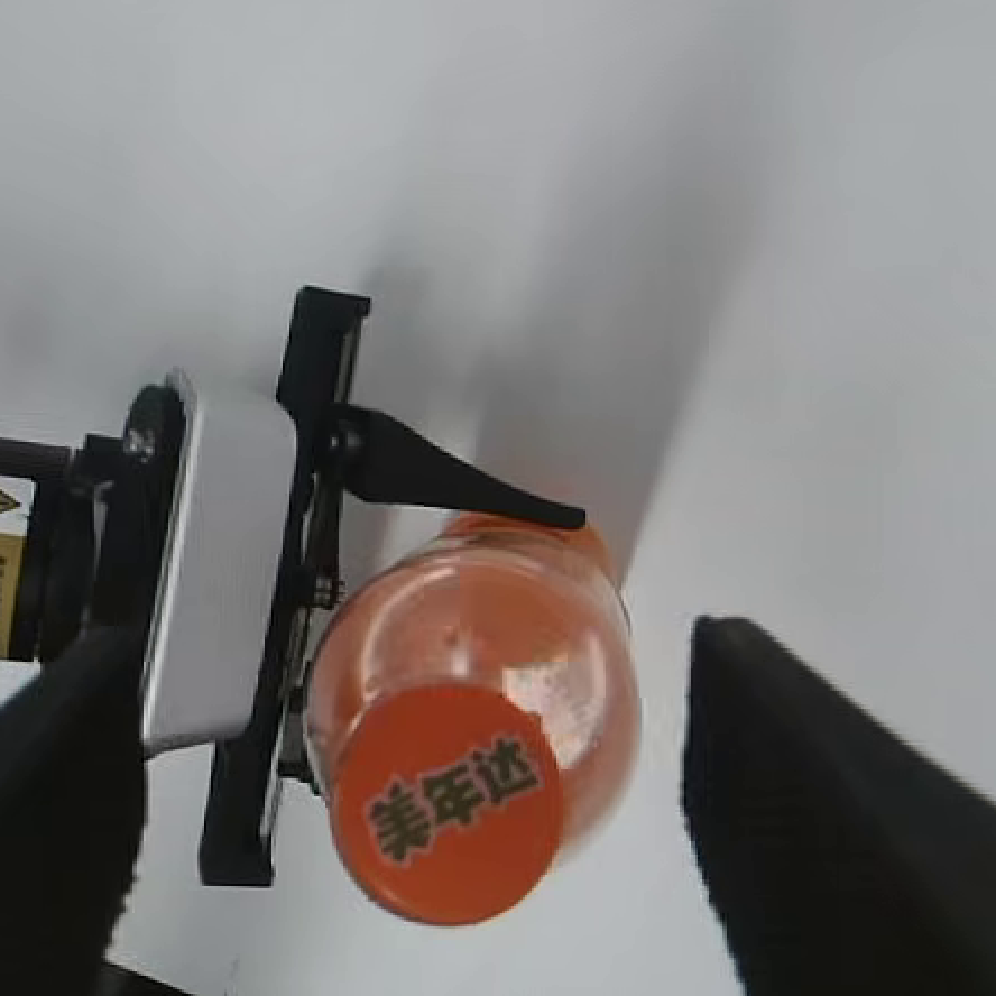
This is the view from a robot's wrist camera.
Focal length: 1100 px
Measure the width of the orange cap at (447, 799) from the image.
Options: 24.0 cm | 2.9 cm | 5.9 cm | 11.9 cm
2.9 cm
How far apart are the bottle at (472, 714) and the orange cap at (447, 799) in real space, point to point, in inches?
0.4 in
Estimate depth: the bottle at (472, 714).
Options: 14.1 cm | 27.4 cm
14.1 cm
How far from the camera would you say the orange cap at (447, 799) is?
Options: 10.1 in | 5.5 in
5.5 in
